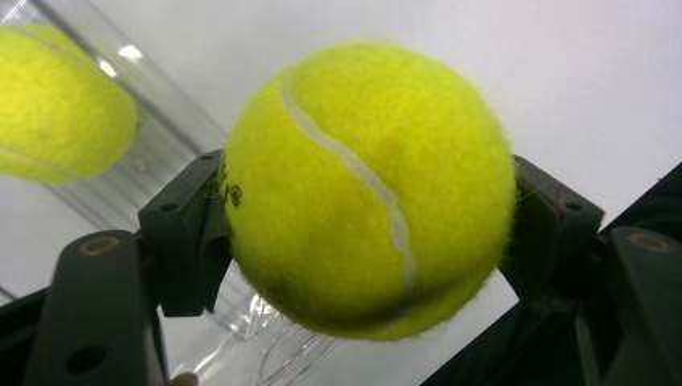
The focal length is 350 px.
1. whats closer to the camera the surface at <607, 222> or the tennis ball at pixel <365, 188>
Depth-wise, of the surface at <607, 222> and the tennis ball at pixel <365, 188>, the nearer is the tennis ball at pixel <365, 188>.
2. How far off is the surface at <288, 192> from whoever took this picture? Report lengths in centimetres. No need to be exact.
The camera sees the surface at <288, 192> at a depth of 7 centimeters.
3. Which is further off, the surface at <224, 106> or the surface at <124, 248>?
Given the surface at <224, 106> and the surface at <124, 248>, the farther one from the lens is the surface at <224, 106>.
4. distance from camera to the surface at <31, 106>? Report lengths in centimetres. No need to be exact.
In camera coordinates, the surface at <31, 106> has a depth of 13 centimeters.
5. Looking at this photo, is the surface at <262, 16> or the surface at <235, 295> farther from where the picture was taken?
Seen from the camera, of the surface at <262, 16> and the surface at <235, 295> the further one is the surface at <235, 295>.
